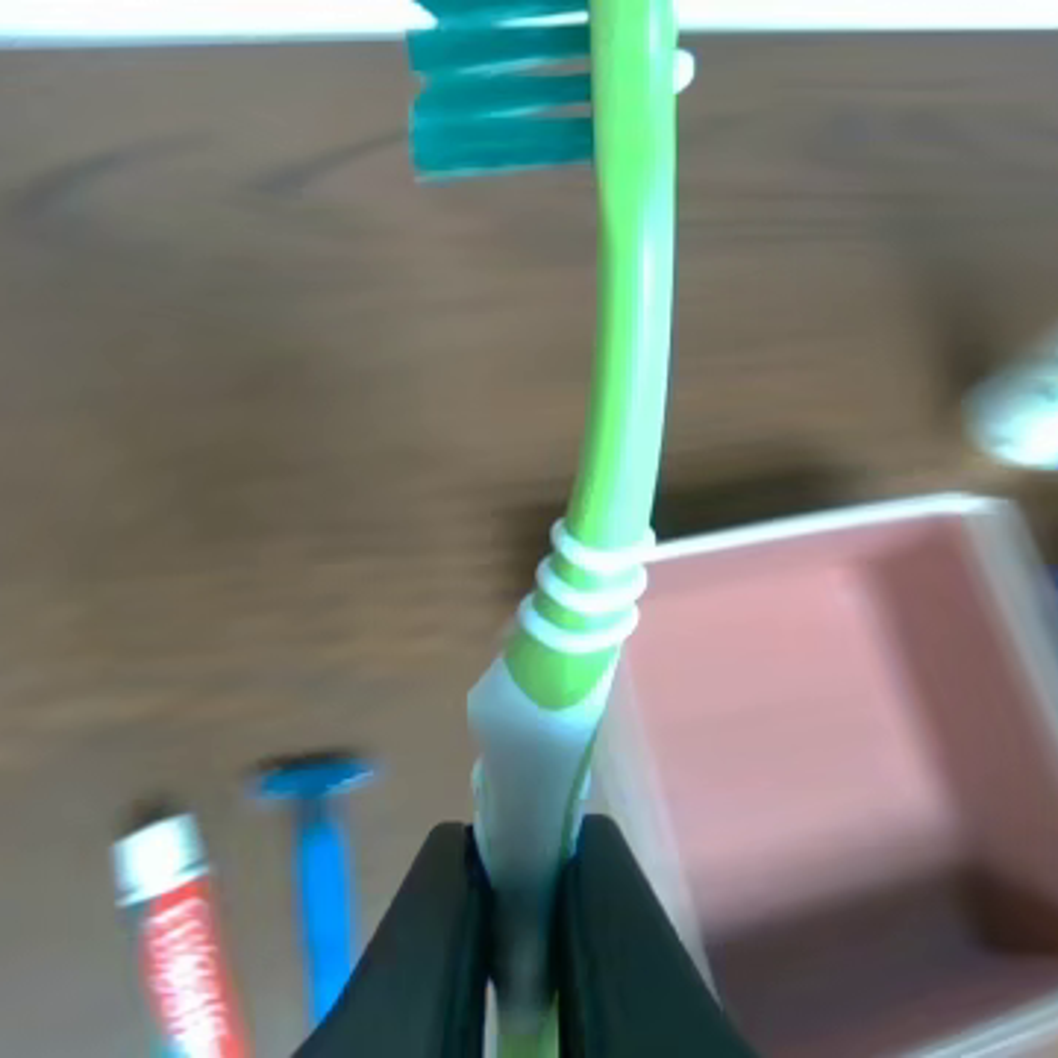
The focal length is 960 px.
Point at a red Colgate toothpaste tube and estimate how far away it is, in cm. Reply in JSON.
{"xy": [160, 865], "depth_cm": 35.2}
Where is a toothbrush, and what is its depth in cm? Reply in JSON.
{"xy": [539, 101], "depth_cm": 6.6}
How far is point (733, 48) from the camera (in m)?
0.584
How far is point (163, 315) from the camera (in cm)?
43.1
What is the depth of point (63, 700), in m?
0.368
